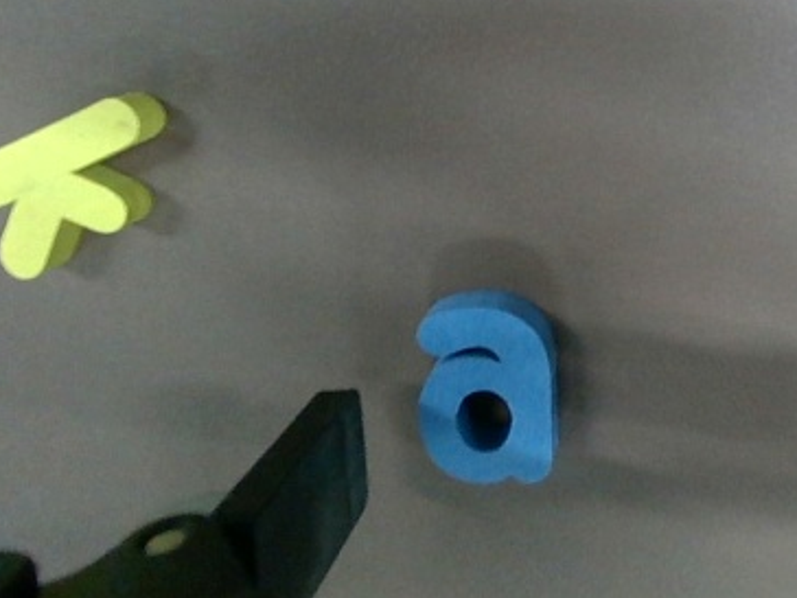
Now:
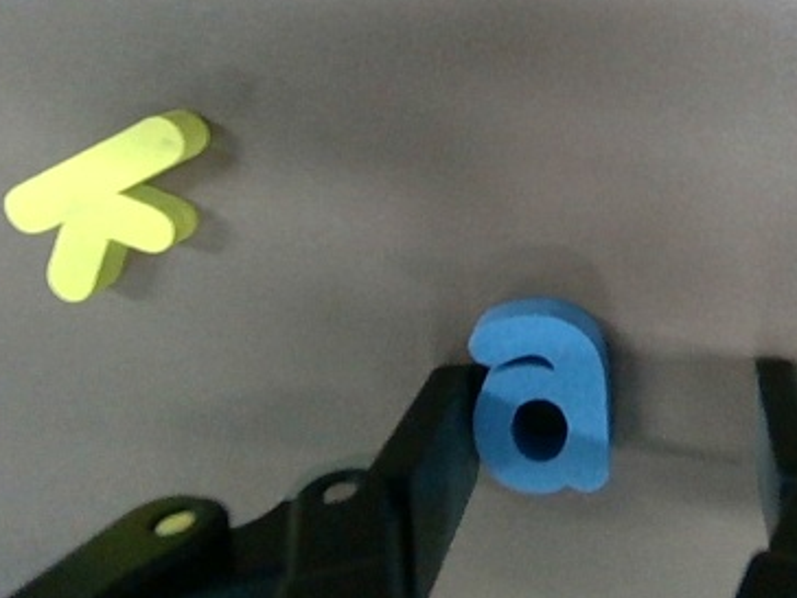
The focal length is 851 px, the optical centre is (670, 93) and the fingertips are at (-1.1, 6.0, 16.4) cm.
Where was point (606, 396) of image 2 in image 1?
[552, 388]
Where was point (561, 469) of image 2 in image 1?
[505, 460]
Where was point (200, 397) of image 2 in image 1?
[150, 377]
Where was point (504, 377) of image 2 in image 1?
[451, 368]
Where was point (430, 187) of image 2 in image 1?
[386, 176]
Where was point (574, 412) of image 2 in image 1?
[519, 404]
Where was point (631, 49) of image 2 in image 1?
[589, 46]
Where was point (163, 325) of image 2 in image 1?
[114, 304]
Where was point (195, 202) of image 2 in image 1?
[150, 184]
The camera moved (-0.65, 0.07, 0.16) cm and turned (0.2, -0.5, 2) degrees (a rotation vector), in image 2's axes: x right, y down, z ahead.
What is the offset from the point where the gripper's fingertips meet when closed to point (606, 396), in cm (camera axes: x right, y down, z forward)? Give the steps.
Same point in image 1: (552, 388)
Lens distortion: small
With the camera's turn undone = (552, 388) rotated by (-0.2, 0.5, -2) degrees = (570, 395)
Parallax in x = 570 - 606 = -36 px
Pixels from centre = 570 - 670 = -100 px
Depth = (focal length · move right - pixels from centre · move ahead) / parallax = (851 · (-0.65) - (-100) · 0.16) / (-36) = (-553.15 - (-16)) / (-36) = -537.15 / (-36) = 14.9 cm
Right of the camera = (x - centre x) · depth / focal length = (606 - 670) · 14.9 / 851 = -1.1 cm
Down from the camera = (y - centre y) · depth / focal length = (396 - 93) · 14.9 / 851 = 5.3 cm
From the fingertips = (right, down, depth) - fingertips = (-1.1, 5.3, 14.9) - (-1.1, 6.0, 16.4) = (0.0, -0.7, -1.5) cm
Between the fingers? yes
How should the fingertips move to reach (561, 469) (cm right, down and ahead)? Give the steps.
Same point in image 1: (505, 460)
Lens distortion: small
With the camera's turn undone = (505, 460) rotated by (-0.2, 0.5, -2) degrees = (525, 468)
Parallax in x = 525 - 561 = -36 px
Pixels from centre = 525 - 670 = -145 px
Depth = (focal length · move right - pixels from centre · move ahead) / parallax = (851 · (-0.65) - (-145) · 0.16) / (-36) = (-553.15 - (-23.2)) / (-36) = -529.95 / (-36) = 14.7 cm
Right of the camera = (x - centre x) · depth / focal length = (561 - 670) · 14.7 / 851 = -1.9 cm
Down from the camera = (y - centre y) · depth / focal length = (469 - 93) · 14.7 / 851 = 6.5 cm
From the fingertips = (right, down, depth) - fingertips = (-1.9, 6.5, 14.7) - (-1.1, 6.0, 16.4) = (-0.8, 0.5, -1.7) cm
Between the fingers? yes
